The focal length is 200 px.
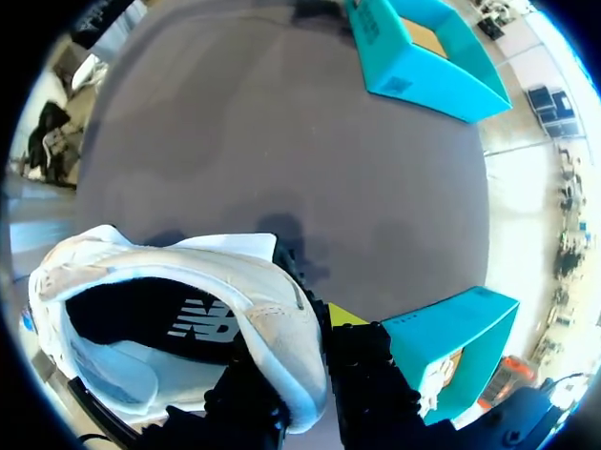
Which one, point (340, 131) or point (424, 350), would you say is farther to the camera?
point (340, 131)

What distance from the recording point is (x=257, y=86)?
26.5 centimetres

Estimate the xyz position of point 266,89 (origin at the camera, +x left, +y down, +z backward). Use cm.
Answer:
(5.8, -21.8, -26.7)

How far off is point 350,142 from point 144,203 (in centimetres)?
34.7

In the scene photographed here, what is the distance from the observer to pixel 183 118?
0.256 metres

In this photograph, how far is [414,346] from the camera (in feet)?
0.689

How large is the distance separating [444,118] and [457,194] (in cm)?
16.9

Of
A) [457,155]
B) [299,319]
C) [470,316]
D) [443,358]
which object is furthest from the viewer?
[457,155]

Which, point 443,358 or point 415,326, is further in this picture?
point 415,326

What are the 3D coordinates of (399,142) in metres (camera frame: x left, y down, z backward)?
(-0.166, -0.143, -0.293)

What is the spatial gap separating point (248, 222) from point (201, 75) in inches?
11.24

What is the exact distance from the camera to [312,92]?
0.274m

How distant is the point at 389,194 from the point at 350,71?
0.238 meters

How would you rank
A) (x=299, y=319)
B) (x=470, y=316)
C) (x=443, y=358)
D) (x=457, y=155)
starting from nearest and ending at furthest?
(x=299, y=319) → (x=443, y=358) → (x=470, y=316) → (x=457, y=155)

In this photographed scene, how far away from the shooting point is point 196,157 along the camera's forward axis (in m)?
0.263

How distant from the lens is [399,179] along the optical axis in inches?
11.66

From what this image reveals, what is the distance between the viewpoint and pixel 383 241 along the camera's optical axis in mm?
298

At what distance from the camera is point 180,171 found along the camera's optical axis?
0.261 m

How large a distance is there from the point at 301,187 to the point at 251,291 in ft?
0.718

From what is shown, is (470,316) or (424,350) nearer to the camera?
(424,350)

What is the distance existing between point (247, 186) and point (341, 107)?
0.194 meters

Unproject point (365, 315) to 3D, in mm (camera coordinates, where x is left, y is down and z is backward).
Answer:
(-108, 152, -302)

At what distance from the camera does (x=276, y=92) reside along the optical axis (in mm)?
269
